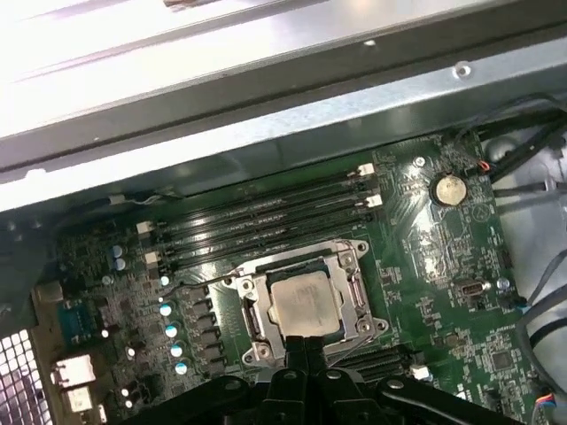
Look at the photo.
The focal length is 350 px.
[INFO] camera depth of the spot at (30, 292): 19.4cm.
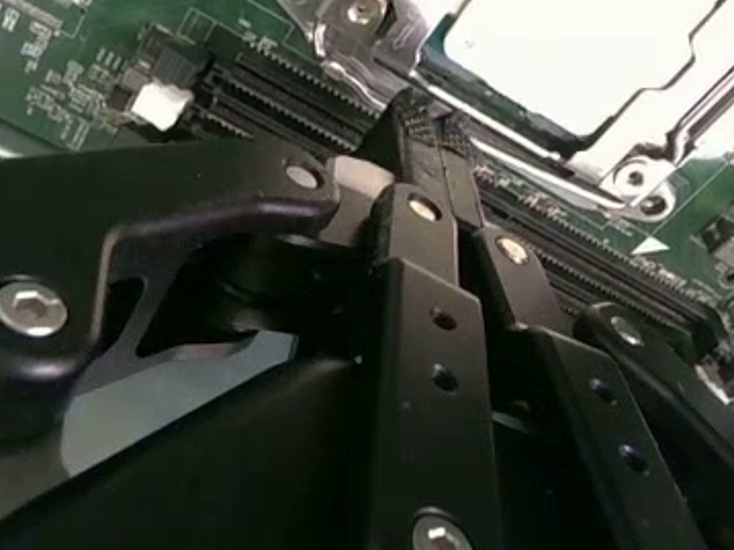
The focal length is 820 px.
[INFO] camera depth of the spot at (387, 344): 8.4cm.
